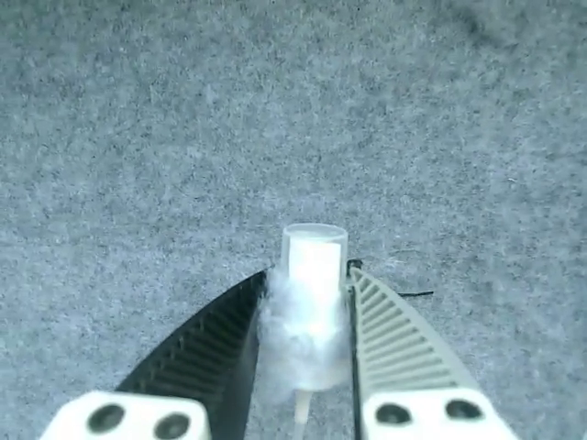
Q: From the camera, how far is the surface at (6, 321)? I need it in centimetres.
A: 25.4 cm
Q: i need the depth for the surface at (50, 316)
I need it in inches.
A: 9.7 in
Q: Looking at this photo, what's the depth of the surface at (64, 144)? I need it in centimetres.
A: 22.6 cm
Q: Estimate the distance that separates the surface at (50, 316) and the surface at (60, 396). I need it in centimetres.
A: 5.2 cm
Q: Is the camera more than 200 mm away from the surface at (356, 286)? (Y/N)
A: N
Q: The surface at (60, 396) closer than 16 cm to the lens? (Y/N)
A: N
